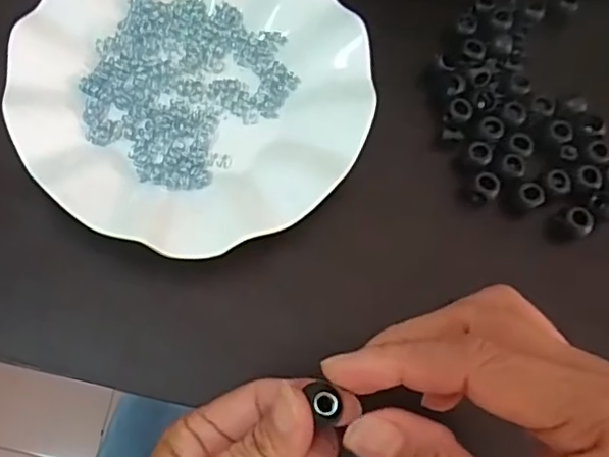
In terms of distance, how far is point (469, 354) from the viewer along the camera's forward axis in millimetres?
195

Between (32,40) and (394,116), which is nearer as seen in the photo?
(32,40)

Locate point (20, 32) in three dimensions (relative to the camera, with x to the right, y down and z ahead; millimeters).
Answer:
(-150, -104, 294)

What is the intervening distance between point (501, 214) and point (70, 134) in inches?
8.93

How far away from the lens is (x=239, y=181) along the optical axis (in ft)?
1.000

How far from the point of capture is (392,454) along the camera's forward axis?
0.647 ft

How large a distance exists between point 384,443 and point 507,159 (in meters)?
0.185

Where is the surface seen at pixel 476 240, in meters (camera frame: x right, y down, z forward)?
(0.087, 0.006, 0.340)

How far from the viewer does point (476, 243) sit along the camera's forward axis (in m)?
0.340

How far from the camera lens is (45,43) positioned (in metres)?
0.300

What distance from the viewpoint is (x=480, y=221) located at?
340 mm

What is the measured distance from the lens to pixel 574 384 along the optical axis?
0.190 metres

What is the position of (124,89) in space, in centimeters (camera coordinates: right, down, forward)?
(-9.7, -7.5, 31.0)

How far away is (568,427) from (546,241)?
172 mm

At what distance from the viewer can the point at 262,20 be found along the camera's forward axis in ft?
1.101

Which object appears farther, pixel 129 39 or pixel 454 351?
pixel 129 39

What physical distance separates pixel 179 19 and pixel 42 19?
75 mm

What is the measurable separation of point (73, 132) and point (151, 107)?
43mm

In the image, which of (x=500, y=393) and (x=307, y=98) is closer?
(x=500, y=393)

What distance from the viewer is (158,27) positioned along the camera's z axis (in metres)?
0.325

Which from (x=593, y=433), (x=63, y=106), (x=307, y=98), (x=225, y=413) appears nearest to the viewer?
(x=593, y=433)

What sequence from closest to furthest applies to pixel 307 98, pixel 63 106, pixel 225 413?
1. pixel 225 413
2. pixel 63 106
3. pixel 307 98

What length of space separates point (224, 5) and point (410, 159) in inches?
5.30
